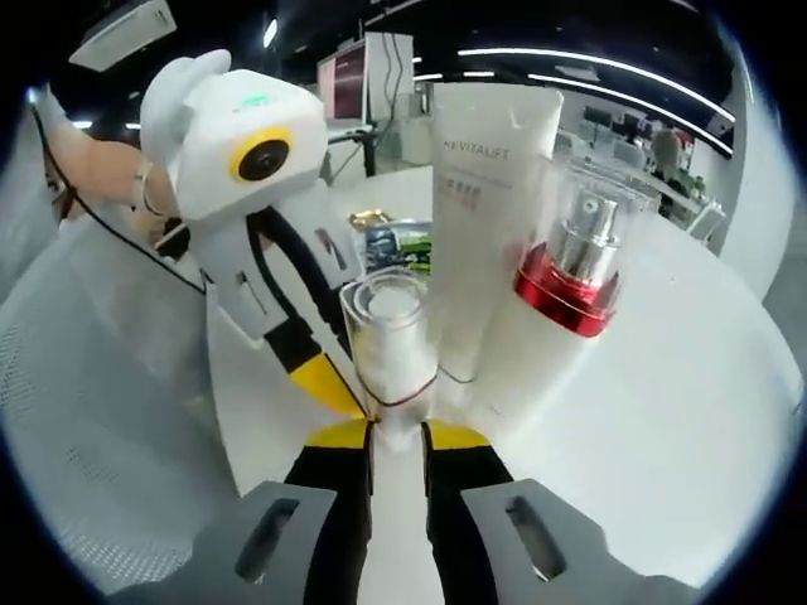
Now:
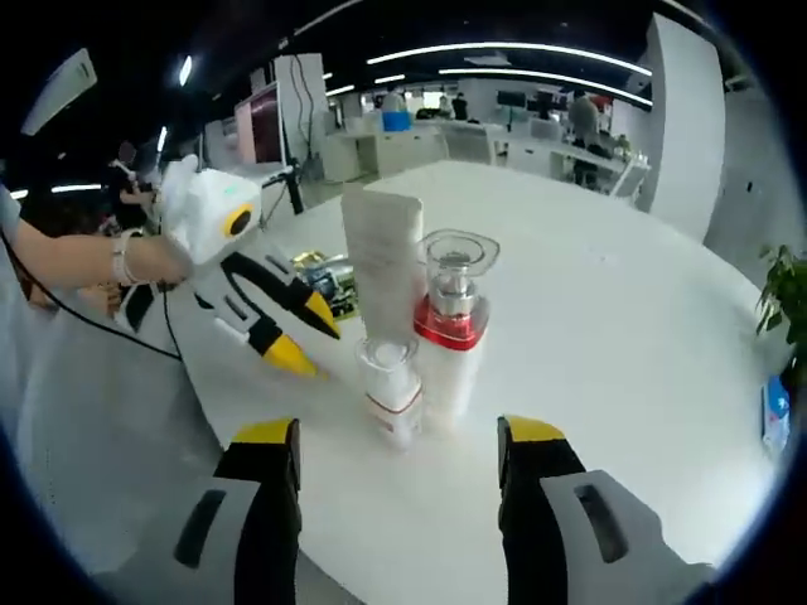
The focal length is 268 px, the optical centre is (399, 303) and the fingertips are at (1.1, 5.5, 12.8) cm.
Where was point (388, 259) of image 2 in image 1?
[496, 176]
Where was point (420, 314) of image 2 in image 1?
[528, 261]
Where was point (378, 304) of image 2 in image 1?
[466, 247]
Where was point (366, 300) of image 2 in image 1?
[446, 243]
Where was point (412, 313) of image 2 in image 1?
[517, 259]
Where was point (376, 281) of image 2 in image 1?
[470, 214]
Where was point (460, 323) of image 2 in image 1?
[587, 287]
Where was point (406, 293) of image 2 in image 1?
[513, 231]
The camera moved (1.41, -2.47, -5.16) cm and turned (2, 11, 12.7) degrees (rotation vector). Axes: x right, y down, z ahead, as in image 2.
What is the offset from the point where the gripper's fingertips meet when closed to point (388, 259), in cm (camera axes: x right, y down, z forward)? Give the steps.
Same point in image 1: (496, 176)
Lens distortion: too large to triangulate
Estimated depth ~ 14.6 cm
Right of the camera = (x - centre x) * depth / focal length = (388 - 399) * 14.6 / 268 = -0.6 cm
Down from the camera = (y - centre y) * depth / focal length = (259 - 303) * 14.6 / 268 = -2.4 cm
Offset = (right, down, depth) - fingertips = (-0.6, -2.4, 14.6) - (1.1, 5.5, 12.8) = (-1.7, -7.9, 1.8) cm
Is that point where the fingertips would close? no
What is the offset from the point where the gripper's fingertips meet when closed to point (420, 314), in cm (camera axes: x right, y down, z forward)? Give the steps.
Same point in image 1: (528, 261)
Lens distortion: small
With the camera's turn undone = (528, 261) rotated by (-2, -11, -12.7) degrees = (459, 253)
Disparity in y = 253 - 314 = -61 px
Pixels from centre = 253 - 303 = -50 px
Depth = (focal length * move down - pixels from centre * move ahead) / disparity = (268 * (-2.47) - (-50) * (-5.16)) / (-61) = (-661.96 - 258) / (-61) = -919.96 / (-61) = 15.1 cm
Right of the camera = (x - centre x) * depth / focal length = (420 - 399) * 15.1 / 268 = 1.2 cm
Down from the camera = (y - centre y) * depth / focal length = (314 - 303) * 15.1 / 268 = 0.6 cm
Offset = (right, down, depth) - fingertips = (1.2, 0.6, 15.1) - (1.1, 5.5, 12.8) = (0.1, -4.9, 2.3) cm
Is that point where the fingertips would close? no
